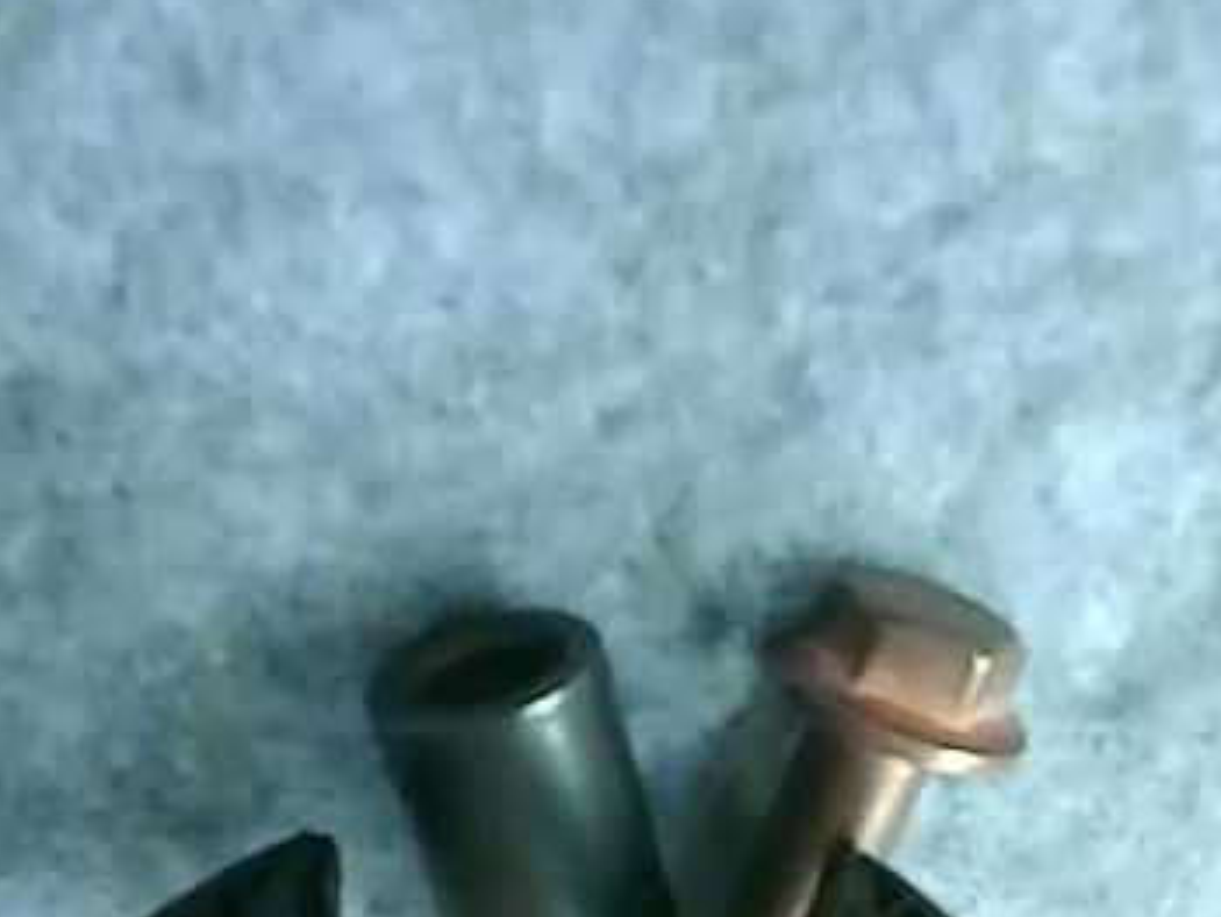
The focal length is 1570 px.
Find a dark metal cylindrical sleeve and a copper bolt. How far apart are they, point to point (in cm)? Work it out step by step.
Dark metal cylindrical sleeve: pixel (493, 713), depth ≈ 10.7 cm
Copper bolt: pixel (901, 671), depth ≈ 11.5 cm
Difference in the image plane ≈ 3.0 cm
Depth difference = 11.5 − 10.7 = 0.8 cm
Distance = √(difference in the image plane² + depth difference²) = √(3.0² + 0.8²) = 3.1 cm
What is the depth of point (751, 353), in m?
0.119
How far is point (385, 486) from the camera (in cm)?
11.8
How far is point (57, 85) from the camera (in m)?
0.105
